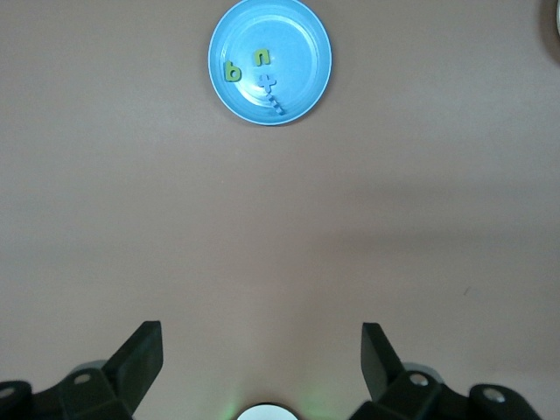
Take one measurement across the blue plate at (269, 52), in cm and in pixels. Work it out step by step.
Actual size ≈ 19.9 cm
Edges: (208, 62), (331, 62)
Size in the image = 331 - 208 = 123 px
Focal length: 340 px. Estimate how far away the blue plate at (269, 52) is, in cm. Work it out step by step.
Depth = focal length · actual size / size in the image = 340 · 19.9 / 123 = 55.0 cm
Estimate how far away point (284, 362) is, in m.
0.675
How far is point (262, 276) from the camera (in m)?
0.641
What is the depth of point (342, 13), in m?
0.547
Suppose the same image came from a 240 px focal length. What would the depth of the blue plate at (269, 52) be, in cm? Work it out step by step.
Depth = focal length · actual size / size in the image = 240 · 19.9 / 123 = 38.8 cm
